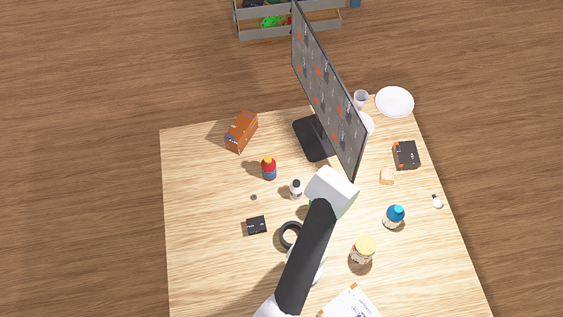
Which is closest to the camera between the bottle at pixel <393, 216> and the bowl at pixel <394, 102>?
Answer: The bottle
please estimate depth for the box at pixel <241, 131>
Answer: 171 cm
Can you tell how far point <213, 202> is from the camera?
Answer: 168 cm
What's the range from the camera to the cube at pixel <386, 176>?
Answer: 166 cm
depth from camera for point <403, 155>
Answer: 169 cm
